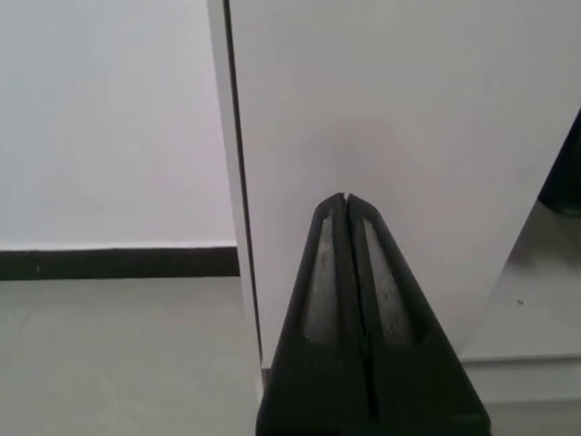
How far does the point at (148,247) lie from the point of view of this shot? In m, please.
0.705 m.
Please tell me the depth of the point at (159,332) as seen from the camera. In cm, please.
67.1 cm.
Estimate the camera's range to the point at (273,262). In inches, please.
13.9 in.
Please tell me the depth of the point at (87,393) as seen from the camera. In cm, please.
60.8 cm.
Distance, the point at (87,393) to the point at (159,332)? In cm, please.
12.3 cm.
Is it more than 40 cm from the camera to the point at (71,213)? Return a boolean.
True
